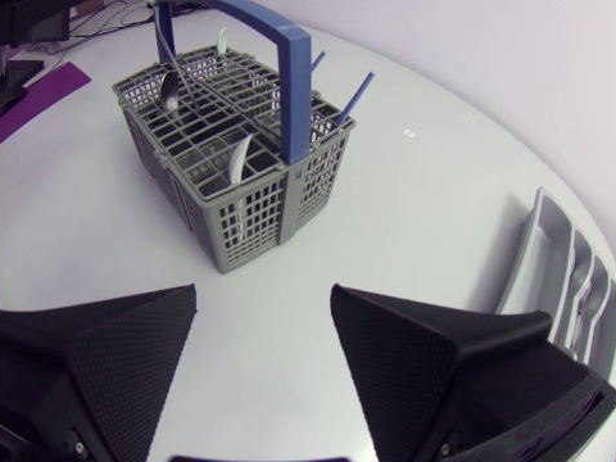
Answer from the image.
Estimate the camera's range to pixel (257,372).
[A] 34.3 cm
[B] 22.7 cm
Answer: [B] 22.7 cm
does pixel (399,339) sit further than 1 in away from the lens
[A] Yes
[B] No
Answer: [A] Yes
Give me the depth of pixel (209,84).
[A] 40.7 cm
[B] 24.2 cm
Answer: [B] 24.2 cm
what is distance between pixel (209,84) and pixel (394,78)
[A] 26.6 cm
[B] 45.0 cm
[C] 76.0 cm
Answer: [B] 45.0 cm
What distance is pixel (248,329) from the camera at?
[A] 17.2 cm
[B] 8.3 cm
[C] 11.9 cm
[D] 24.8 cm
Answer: [D] 24.8 cm
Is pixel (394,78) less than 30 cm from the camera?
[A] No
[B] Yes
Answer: [A] No
